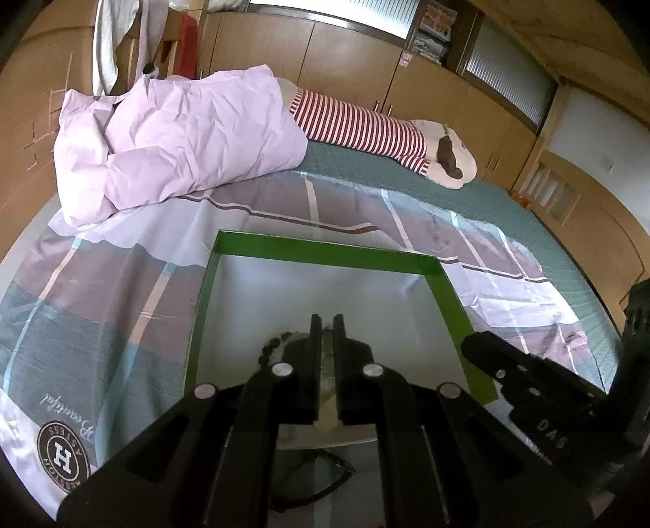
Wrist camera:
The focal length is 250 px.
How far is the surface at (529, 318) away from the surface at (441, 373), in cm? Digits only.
32.5

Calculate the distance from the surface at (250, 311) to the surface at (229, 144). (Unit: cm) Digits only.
30.6

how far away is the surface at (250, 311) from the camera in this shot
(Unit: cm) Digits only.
26.8

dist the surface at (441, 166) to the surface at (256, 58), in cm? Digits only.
83.9

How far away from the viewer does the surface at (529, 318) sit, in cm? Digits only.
38.8

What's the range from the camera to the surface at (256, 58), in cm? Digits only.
73.1

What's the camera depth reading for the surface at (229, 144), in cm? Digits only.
39.5

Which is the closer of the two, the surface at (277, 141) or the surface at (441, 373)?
surface at (441, 373)

